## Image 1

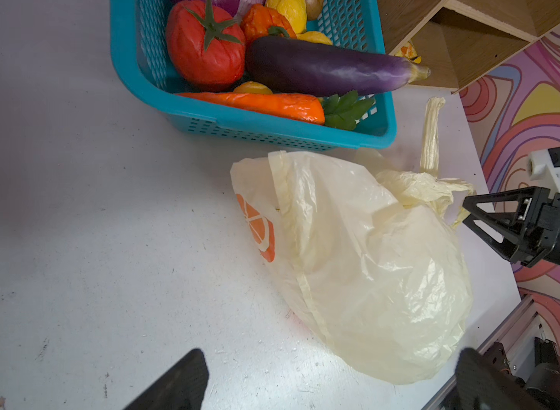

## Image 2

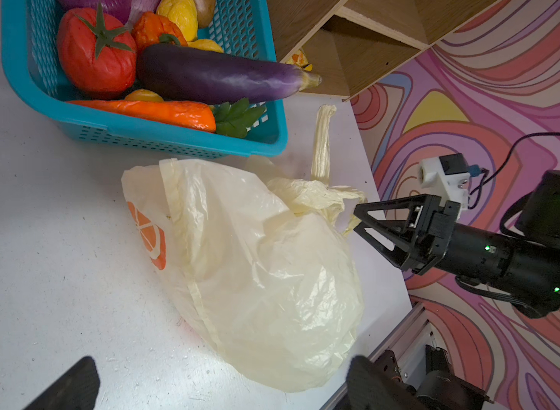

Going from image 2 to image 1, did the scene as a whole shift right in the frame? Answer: yes
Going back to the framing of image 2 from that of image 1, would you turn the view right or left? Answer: right
